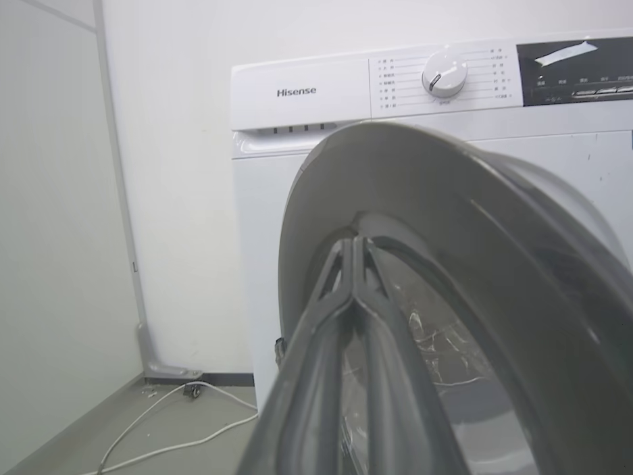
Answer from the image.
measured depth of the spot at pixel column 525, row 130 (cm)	39
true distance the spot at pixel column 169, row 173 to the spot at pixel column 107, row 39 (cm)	49
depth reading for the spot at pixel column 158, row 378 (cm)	128
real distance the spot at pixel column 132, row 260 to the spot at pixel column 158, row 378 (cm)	44
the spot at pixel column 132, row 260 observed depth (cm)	125
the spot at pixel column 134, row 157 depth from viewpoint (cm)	119
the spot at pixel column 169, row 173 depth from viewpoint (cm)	117
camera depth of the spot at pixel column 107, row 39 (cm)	115
